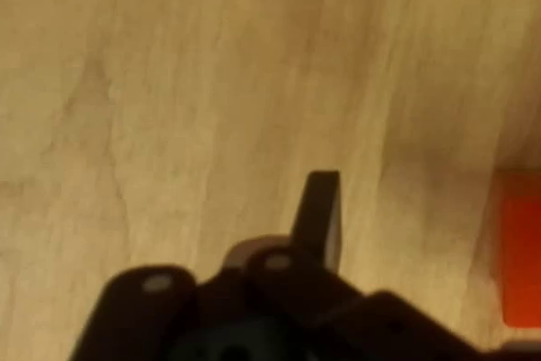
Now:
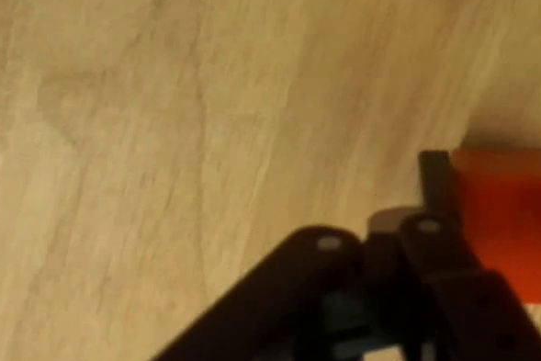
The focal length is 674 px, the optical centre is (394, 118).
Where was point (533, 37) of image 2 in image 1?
[441, 105]
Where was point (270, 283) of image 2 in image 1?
on the gripper
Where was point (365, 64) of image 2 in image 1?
[278, 148]
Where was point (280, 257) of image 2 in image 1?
on the gripper
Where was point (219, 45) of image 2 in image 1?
[133, 143]
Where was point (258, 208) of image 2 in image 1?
hidden
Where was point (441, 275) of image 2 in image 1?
on the gripper
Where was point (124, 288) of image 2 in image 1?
out of view
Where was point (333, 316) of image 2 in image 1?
on the gripper
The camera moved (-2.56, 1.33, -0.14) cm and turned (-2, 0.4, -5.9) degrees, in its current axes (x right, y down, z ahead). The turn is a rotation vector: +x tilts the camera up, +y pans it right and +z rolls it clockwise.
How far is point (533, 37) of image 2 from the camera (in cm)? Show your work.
Match in image 1: (441, 105)
Lens distortion: small
Without the rotation = (441, 105) rotated by (2, -0.4, 5.9) degrees = (439, 86)
Parallax in x = 439 - 533 = -94 px
Pixels from centre = 439 - 394 = 45 px
Depth = (focal length × move right - pixels from centre × move ahead) / parallax = (674 × (-2.56) - 45 × (-0.14)) / (-94) = (-1725.44 - (-6.3)) / (-94) = -1719.14 / (-94) = 18.3 cm
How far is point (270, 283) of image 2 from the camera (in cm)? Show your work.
Match in image 1: it moves with the camera, so can't triangulate
Depth by eye ≈ 10.7 cm
